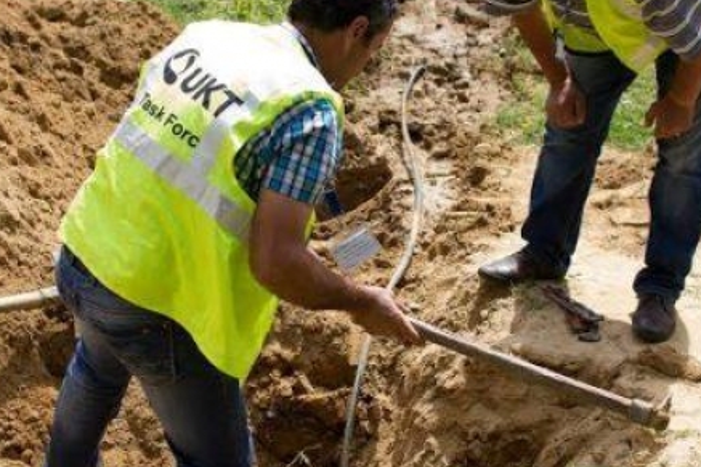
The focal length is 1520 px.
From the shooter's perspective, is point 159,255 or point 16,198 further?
point 16,198

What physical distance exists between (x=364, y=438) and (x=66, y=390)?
5.52 ft

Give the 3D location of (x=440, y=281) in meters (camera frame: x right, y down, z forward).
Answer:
(0.38, 0.20, 6.47)

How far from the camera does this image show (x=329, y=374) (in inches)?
250

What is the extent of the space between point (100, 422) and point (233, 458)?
1.46 ft

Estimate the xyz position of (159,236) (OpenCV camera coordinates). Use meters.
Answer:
(-0.53, 0.01, 4.21)

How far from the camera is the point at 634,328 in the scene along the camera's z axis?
19.1 ft

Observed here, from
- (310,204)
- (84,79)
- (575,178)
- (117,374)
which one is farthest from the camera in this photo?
(84,79)

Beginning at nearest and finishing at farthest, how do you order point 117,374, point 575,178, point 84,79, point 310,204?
point 310,204, point 117,374, point 575,178, point 84,79

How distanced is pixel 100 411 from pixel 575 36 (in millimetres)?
2141

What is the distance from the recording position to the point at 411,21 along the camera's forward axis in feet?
27.9

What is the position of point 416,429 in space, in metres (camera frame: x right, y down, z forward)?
(0.25, 0.75, 5.87)

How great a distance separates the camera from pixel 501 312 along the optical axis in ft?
19.8

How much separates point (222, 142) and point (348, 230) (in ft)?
10.3

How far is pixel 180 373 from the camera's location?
4471 millimetres

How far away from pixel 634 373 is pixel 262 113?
2.27 meters

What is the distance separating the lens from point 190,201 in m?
4.11

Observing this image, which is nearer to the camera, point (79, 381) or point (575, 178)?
point (79, 381)

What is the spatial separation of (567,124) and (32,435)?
7.64 feet

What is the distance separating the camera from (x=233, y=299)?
13.7ft

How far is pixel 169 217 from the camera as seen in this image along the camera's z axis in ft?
13.7

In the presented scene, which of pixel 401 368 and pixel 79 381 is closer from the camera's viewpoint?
pixel 79 381

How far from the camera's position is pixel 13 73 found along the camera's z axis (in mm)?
7093
